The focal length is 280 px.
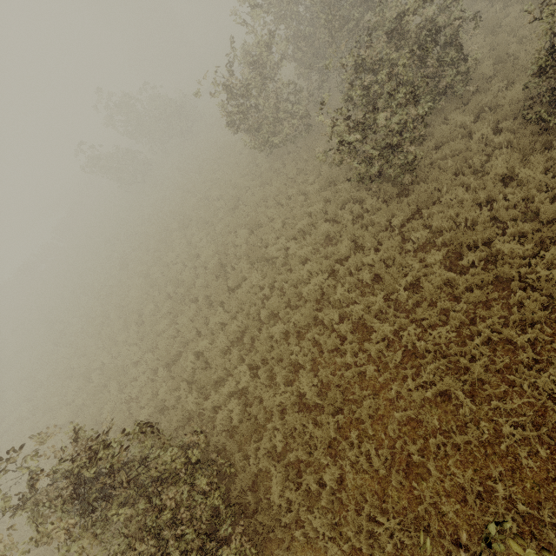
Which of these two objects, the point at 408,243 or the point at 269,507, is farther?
the point at 408,243

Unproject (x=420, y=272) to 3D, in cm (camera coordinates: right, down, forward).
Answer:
(399, -16, 777)

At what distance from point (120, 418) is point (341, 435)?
868cm

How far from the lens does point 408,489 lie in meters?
5.64

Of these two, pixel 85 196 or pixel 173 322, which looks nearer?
pixel 173 322

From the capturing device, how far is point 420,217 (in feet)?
29.3

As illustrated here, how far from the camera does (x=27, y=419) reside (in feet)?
49.0

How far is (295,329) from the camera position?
9.10 meters

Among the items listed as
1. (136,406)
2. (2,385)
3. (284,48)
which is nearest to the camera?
(136,406)

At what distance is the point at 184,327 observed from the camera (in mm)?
11281

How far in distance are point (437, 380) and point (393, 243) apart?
3.95 m

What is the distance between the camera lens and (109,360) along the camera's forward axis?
13625 millimetres

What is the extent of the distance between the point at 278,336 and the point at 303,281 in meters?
2.22

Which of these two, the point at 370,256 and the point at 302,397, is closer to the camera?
the point at 302,397

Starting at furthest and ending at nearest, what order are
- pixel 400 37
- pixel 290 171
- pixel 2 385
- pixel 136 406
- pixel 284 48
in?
pixel 2 385 → pixel 290 171 → pixel 284 48 → pixel 136 406 → pixel 400 37

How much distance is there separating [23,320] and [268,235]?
25.3m

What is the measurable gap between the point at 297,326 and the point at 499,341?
5161mm

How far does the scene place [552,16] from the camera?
5570mm

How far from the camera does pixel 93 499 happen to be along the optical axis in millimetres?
5227

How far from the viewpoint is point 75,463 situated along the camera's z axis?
4879 mm

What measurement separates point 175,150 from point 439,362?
30.0m
